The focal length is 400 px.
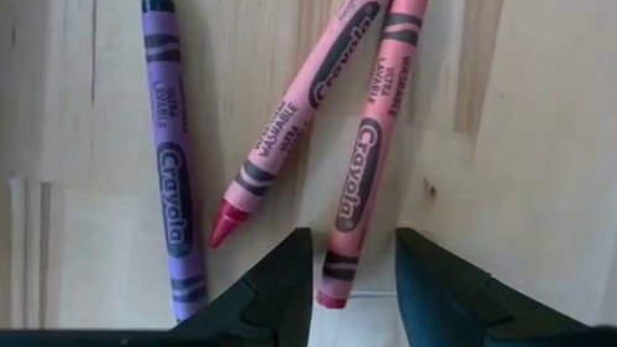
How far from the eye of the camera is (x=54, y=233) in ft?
0.35

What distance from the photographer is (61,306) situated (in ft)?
0.35

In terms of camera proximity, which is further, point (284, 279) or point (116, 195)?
point (116, 195)

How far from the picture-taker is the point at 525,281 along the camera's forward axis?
0.345ft

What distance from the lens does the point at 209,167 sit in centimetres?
10.3

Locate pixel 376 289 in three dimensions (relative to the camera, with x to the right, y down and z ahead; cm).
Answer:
(1.8, 3.1, 10.6)

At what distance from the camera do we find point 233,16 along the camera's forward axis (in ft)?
0.32

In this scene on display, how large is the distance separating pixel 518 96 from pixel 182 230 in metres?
0.09

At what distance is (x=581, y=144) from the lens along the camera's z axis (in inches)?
3.95

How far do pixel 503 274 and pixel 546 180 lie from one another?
0.088ft

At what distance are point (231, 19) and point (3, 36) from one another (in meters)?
0.06

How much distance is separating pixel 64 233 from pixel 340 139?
7.5 centimetres

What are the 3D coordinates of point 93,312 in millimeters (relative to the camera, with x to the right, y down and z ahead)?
(-57, 37, 108)

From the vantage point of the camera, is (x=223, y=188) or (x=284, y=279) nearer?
(x=284, y=279)

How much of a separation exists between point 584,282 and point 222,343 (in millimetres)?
108

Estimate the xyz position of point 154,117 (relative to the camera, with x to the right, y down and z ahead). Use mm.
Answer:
(-37, -14, 99)

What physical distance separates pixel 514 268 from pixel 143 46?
110 millimetres

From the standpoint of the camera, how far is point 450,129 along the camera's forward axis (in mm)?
100

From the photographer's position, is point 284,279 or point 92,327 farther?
point 92,327

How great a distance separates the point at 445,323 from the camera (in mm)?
72

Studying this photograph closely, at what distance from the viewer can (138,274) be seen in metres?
0.11
